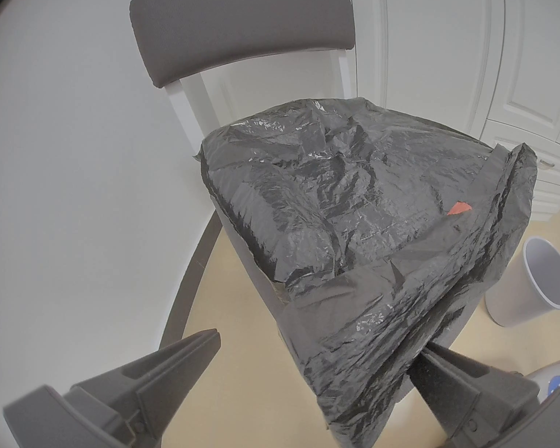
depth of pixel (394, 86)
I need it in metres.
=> 0.362
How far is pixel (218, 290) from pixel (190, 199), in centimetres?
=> 37.4
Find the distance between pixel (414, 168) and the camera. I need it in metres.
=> 0.194
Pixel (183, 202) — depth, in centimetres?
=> 69.5
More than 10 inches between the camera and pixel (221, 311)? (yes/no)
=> Yes.
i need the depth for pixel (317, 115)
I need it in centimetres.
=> 27.5
